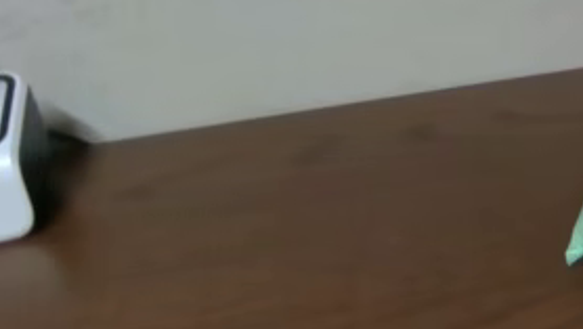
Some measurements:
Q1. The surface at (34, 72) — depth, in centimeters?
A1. Approx. 60.9 cm

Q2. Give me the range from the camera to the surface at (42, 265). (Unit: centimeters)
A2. Approx. 47.4 cm

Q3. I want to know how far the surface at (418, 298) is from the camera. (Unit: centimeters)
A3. Approx. 36.9 cm

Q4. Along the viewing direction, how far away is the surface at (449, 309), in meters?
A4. Approx. 0.357 m

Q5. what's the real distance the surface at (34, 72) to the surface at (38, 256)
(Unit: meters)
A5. Approx. 0.193 m

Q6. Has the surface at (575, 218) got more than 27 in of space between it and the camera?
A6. No

